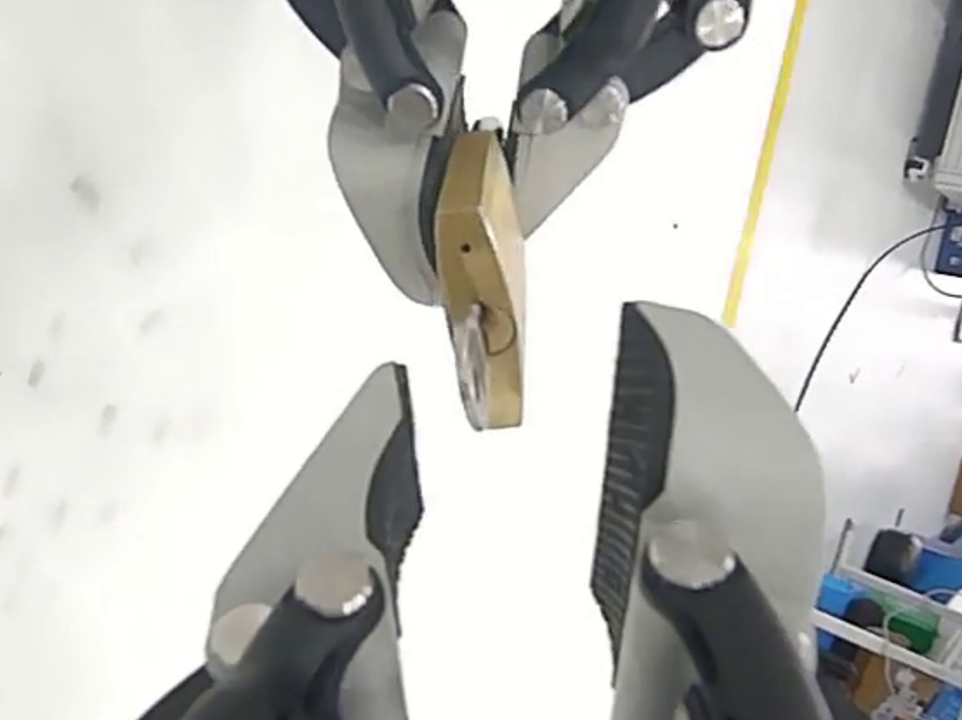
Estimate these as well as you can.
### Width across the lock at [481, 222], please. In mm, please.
The lock at [481, 222]: about 15mm.

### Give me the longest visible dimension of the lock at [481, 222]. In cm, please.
About 5cm.

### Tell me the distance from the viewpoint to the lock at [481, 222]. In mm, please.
Depth: 135mm.

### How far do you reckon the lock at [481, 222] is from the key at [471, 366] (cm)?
approx 3cm

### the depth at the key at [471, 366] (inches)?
Roughly 6in from the viewpoint.

